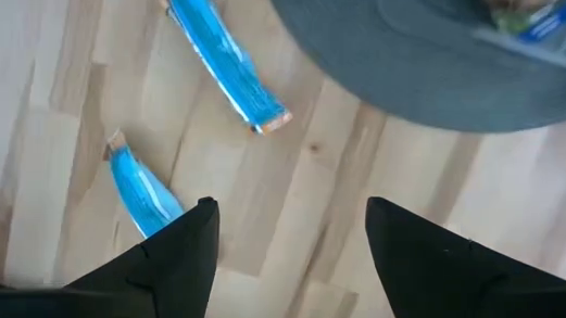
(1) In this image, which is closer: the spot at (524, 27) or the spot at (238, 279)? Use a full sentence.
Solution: Of the two, the spot at (524, 27) and the spot at (238, 279), the one nearest the camera is the spot at (524, 27).
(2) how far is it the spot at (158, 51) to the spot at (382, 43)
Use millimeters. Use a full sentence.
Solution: A straight line from the spot at (158, 51) to the spot at (382, 43) would be 170mm long.
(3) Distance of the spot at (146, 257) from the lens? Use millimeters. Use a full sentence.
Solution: Looking through the camera, the spot at (146, 257) is about 66mm away.
